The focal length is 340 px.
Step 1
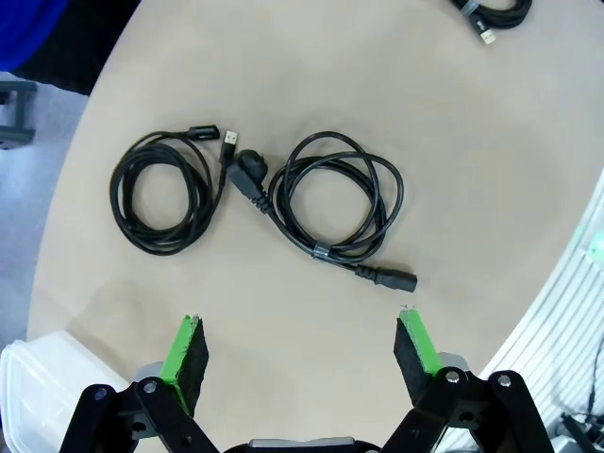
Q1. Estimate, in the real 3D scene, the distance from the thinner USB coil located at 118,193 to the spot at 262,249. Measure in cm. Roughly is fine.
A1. 19 cm

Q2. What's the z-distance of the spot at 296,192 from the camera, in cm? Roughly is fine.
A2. 35 cm

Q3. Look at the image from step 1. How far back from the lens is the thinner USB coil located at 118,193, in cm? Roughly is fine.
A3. 37 cm

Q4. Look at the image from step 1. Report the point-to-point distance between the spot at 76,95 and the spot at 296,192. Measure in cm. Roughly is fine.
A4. 149 cm

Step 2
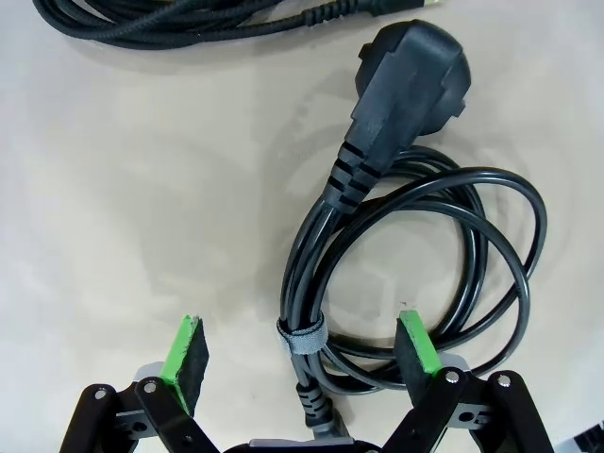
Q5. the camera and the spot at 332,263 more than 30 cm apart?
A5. nope

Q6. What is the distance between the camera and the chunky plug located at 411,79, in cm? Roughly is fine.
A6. 8 cm

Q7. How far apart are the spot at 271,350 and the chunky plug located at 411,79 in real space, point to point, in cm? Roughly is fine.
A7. 14 cm

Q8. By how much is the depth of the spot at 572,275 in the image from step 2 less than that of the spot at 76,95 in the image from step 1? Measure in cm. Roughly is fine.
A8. 109 cm

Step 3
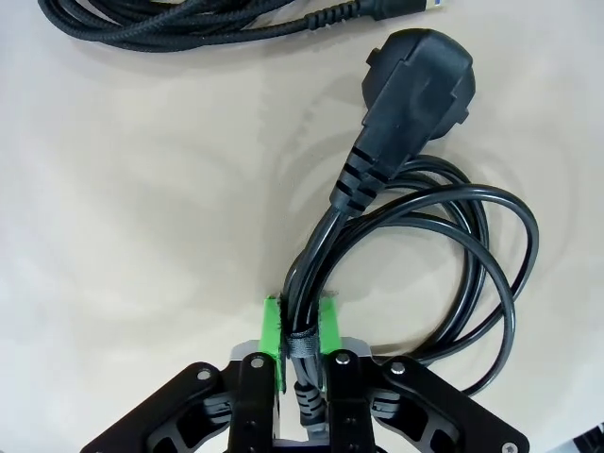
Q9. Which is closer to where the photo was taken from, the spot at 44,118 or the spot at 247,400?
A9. the spot at 247,400

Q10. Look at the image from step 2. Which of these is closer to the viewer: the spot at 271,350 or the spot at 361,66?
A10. the spot at 361,66

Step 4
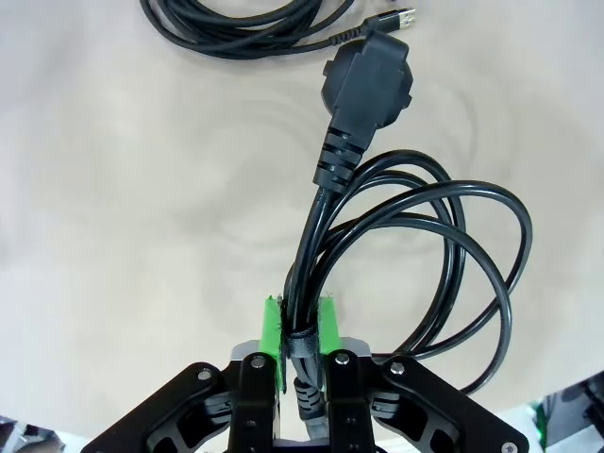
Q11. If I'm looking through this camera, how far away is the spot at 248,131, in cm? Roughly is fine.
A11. 20 cm

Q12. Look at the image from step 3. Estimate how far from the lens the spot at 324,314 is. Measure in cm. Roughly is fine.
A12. 13 cm

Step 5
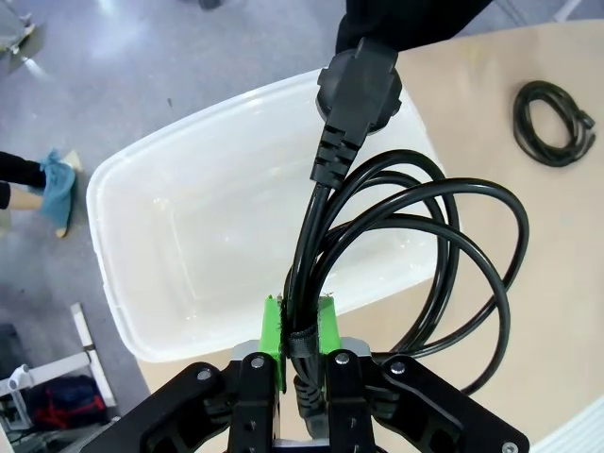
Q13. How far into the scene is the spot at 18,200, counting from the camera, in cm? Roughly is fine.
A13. 107 cm

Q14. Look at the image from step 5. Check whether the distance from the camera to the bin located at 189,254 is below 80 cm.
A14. yep

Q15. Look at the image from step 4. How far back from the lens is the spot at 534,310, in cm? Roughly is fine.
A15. 27 cm

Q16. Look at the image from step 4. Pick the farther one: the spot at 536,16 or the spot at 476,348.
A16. the spot at 476,348

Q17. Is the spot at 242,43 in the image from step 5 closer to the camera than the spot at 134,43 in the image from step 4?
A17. nope

